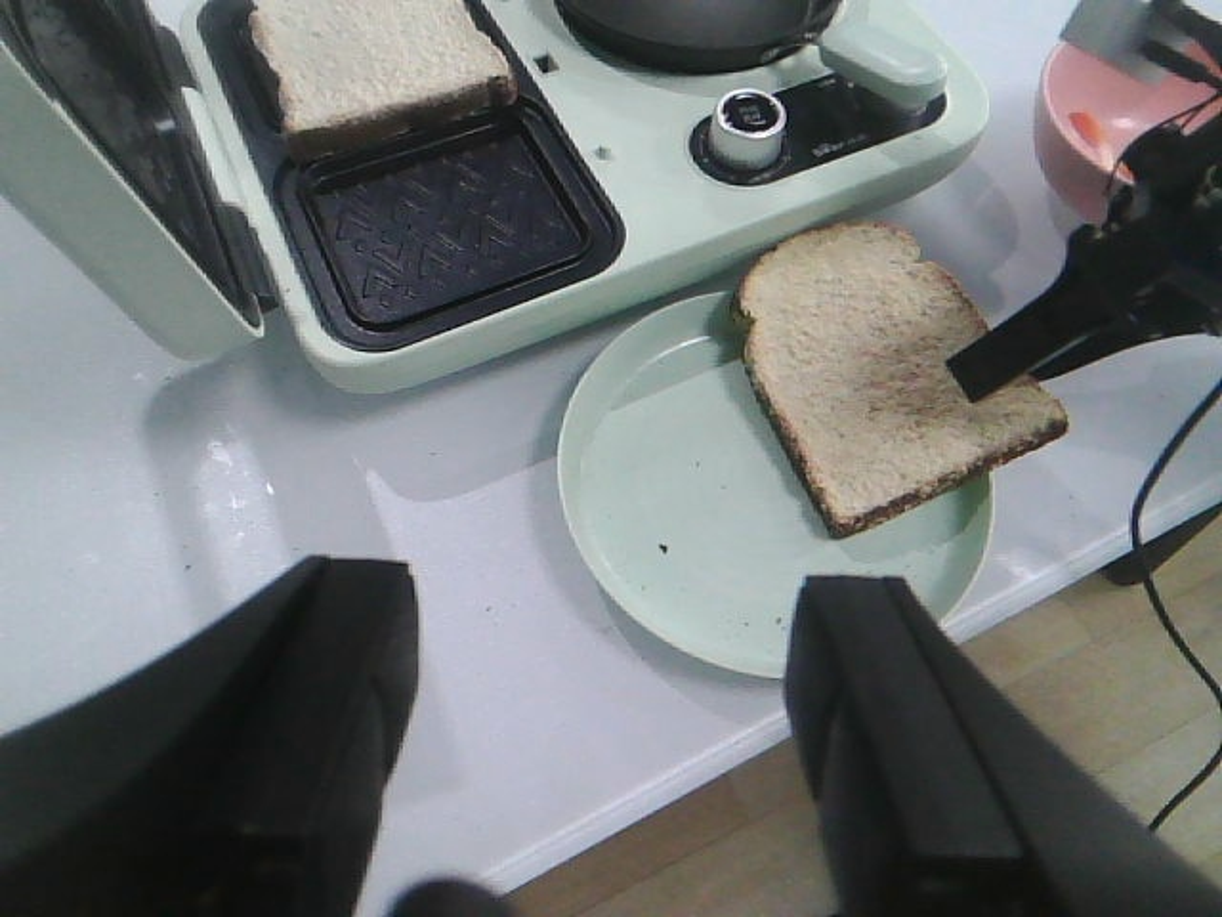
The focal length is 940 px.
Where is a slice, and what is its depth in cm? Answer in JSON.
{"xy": [854, 323], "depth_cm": 43.8}
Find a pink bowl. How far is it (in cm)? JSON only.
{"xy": [1093, 109], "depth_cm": 51.6}
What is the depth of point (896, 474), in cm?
40.4
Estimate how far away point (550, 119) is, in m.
0.449
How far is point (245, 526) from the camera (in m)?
0.408
